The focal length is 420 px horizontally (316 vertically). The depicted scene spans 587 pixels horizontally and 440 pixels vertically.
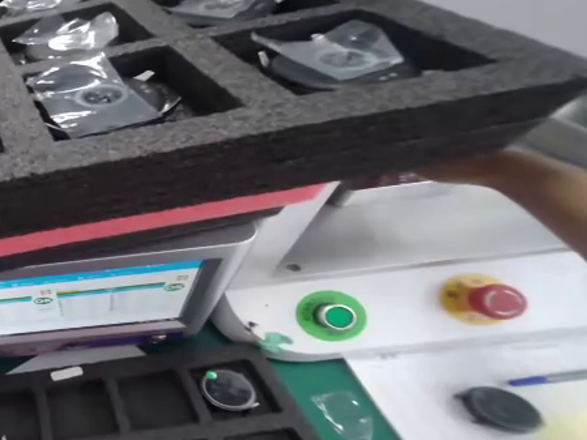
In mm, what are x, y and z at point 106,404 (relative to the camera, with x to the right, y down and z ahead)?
(-135, 219, 359)

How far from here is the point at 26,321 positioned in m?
0.318

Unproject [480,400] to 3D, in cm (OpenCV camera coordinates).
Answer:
(13.6, 20.6, 52.2)

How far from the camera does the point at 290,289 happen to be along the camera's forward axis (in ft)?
1.520

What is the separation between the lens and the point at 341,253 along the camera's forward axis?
1.656ft

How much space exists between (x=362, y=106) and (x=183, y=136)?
50mm

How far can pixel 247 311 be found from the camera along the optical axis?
0.444 m

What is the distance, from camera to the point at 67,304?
316 millimetres

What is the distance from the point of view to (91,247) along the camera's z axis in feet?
0.801

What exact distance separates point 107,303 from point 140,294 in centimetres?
2.9

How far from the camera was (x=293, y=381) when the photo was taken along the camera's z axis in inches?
18.81

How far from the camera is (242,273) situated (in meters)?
0.436

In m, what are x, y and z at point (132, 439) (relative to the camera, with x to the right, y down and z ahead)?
(-0.107, 0.242, 0.343)

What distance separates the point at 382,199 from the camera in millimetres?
559
